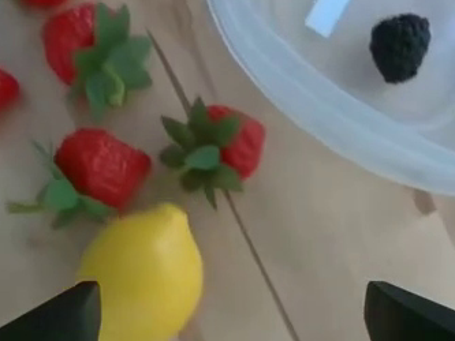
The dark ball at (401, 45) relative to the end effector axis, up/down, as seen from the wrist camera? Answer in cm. 6.1 up
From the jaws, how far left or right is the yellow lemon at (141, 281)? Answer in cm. 3.2 left
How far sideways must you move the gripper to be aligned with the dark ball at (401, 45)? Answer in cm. 6.8 right
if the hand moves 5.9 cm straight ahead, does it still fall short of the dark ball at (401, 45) Yes
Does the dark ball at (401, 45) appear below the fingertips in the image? No
